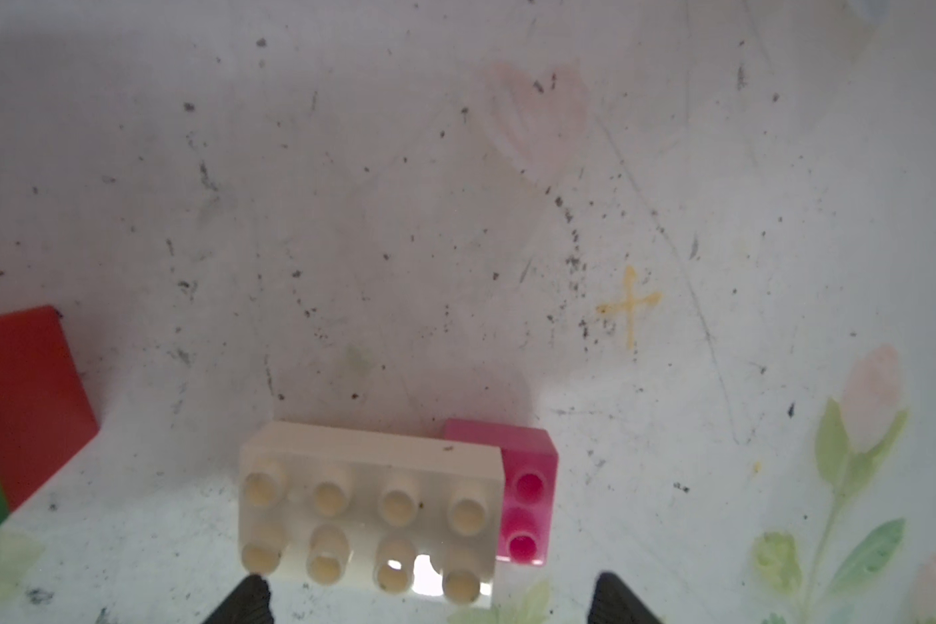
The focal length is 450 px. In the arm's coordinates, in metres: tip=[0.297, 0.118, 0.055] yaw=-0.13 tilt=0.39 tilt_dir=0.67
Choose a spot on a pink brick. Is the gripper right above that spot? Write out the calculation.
Pink brick: at (529, 452)
Spot straight below the gripper: (420, 559)
Error right in the picture: about 0.033 m
Error up in the picture: about 0.017 m
Picture right, in the arm's axes = (cos(yaw), sin(yaw)) = (cos(-0.13), sin(-0.13)) = (0.992, -0.130)
Picture up, in the arm's axes = (-sin(yaw), cos(yaw)) = (0.130, 0.992)
Move = error right * picture right + error up * picture up = 0.033 * (0.992, -0.130) + 0.017 * (0.130, 0.992) = (0.035, 0.013) m
Goal = tip + move = (0.297, 0.118) + (0.035, 0.013) = (0.332, 0.131) m
Length of the move = sqrt(0.035^2 + 0.013^2) = 0.037 m
Lined up (within 0.02 m)? 0.037 >= 0.02, so no
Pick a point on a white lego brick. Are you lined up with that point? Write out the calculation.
White lego brick: at (369, 511)
Spot straight below the gripper: (420, 559)
Error right in the picture: about -0.010 m
Error up in the picture: about 0.011 m
Picture right, in the arm's axes = (cos(yaw), sin(yaw)) = (cos(-0.13), sin(-0.13)) = (0.992, -0.130)
Picture up, in the arm's axes = (-sin(yaw), cos(yaw)) = (0.130, 0.992)
Move = error right * picture right + error up * picture up = -0.010 * (0.992, -0.130) + 0.011 * (0.130, 0.992) = (-0.008, 0.012) m
Goal = tip + move = (0.297, 0.118) + (-0.008, 0.012) = (0.289, 0.130) m
Length of the move = sqrt((-0.008)^2 + 0.012^2) = 0.014 m
Lined up (within 0.02 m)? 0.014 < 0.02, so yes
